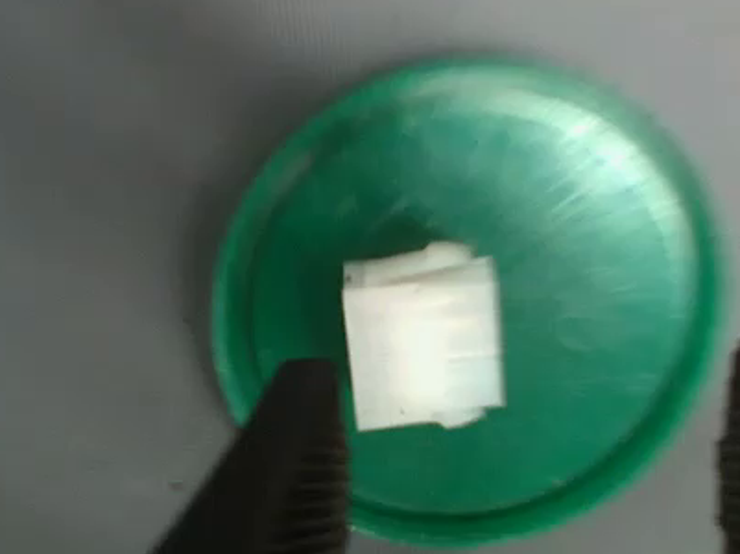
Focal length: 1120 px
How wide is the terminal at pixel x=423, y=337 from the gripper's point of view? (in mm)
25

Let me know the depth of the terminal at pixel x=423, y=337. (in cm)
18.3

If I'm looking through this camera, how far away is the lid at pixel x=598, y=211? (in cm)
19.1

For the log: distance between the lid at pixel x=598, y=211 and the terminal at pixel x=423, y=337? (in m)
0.037

